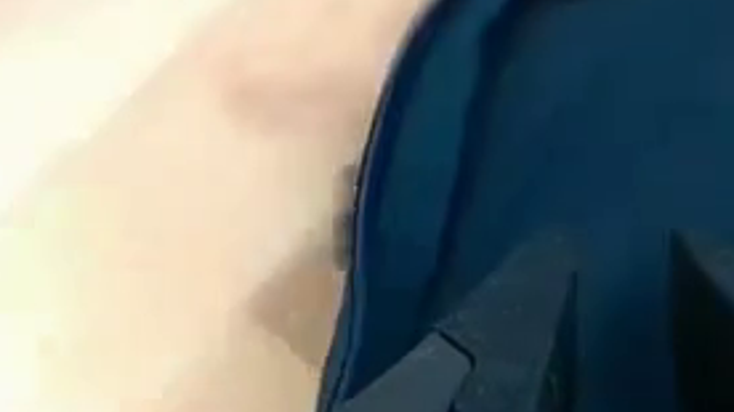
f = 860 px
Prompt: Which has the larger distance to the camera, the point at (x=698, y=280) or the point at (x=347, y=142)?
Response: the point at (x=347, y=142)

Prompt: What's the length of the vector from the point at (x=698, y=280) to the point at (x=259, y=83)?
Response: around 11.2 centimeters

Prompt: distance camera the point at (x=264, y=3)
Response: around 17.9 centimeters

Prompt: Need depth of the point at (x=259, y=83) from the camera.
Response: around 17.8 centimeters

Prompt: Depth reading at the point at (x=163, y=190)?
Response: around 17.4 centimeters

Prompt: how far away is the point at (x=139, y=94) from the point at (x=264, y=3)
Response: around 3.0 centimeters

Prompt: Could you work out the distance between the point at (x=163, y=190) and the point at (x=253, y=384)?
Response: around 4.0 centimeters

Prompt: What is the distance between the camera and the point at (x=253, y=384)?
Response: around 17.2 centimeters

